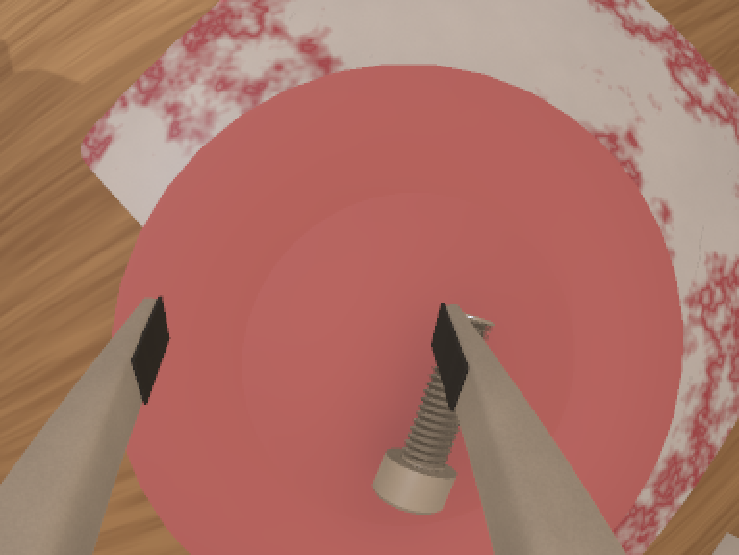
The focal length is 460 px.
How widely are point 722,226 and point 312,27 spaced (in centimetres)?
25.6

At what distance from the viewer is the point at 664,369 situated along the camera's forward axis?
7.51 inches

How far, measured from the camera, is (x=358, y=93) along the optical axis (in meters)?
0.190

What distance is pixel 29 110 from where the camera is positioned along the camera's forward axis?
199 mm

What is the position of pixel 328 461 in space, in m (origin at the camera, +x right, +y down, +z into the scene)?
(-0.016, 0.081, 0.193)

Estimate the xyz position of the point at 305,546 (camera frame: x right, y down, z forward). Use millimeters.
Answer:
(-24, 121, 184)

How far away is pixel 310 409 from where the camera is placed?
7.64 inches

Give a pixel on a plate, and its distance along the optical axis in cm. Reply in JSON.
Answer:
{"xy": [343, 318], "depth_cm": 19.7}

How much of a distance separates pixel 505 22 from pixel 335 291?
0.550 feet

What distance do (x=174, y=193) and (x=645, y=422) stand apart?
0.240 meters

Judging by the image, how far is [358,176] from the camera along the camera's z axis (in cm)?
19.8

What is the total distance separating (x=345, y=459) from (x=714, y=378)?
20.8 cm

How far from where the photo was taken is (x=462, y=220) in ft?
0.666

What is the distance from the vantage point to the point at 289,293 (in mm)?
197

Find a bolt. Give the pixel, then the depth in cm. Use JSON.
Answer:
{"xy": [426, 451], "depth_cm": 17.3}

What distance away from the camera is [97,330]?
0.640 ft
